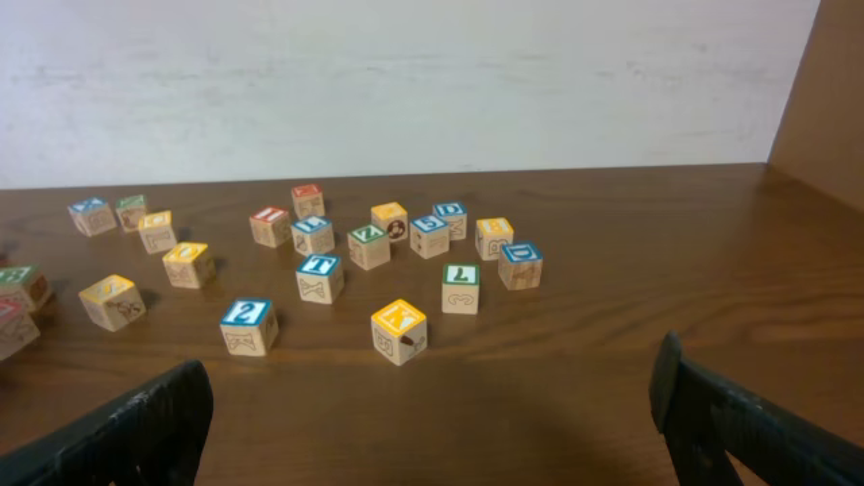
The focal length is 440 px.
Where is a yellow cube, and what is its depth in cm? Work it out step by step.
Location: (493, 235)
Edges: (494, 219), (494, 259)
Span in the image = 259 - 219 = 40 px
Physical span ≈ 4.0 cm
Distance = focal length * physical span / span in the image = 440 * 4.0 / 40 = 44.0 cm
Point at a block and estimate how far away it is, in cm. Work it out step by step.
Location: (397, 321)
Edges: (376, 346), (424, 316)
Span in the image = sqrt((424 - 376)^2 + (346 - 316)^2) = 57 px
Physical span ≈ 4.4 cm
Distance = focal length * physical span / span in the image = 440 * 4.4 / 57 = 34.0 cm
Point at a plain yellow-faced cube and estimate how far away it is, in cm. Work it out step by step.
Location: (112, 301)
Edges: (101, 281), (125, 324)
Span in the image = sqrt((125 - 101)^2 + (324 - 281)^2) = 49 px
Physical span ≈ 3.9 cm
Distance = focal length * physical span / span in the image = 440 * 3.9 / 49 = 35.0 cm
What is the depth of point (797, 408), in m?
0.284
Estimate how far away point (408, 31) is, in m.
0.528
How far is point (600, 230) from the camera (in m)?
0.486
